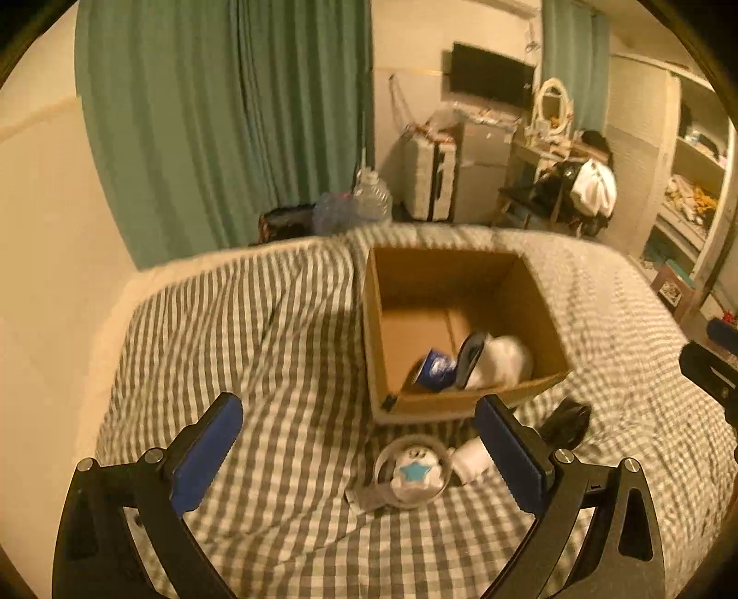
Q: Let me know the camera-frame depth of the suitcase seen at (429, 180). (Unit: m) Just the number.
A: 1.684
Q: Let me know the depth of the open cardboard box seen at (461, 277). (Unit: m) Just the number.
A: 0.379
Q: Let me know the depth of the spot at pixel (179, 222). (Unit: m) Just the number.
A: 0.929
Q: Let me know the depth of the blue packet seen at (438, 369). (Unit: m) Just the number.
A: 0.324
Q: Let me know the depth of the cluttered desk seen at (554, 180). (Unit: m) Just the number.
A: 1.167
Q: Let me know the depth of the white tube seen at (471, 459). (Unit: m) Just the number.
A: 0.266
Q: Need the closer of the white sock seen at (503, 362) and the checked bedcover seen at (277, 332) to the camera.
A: white sock
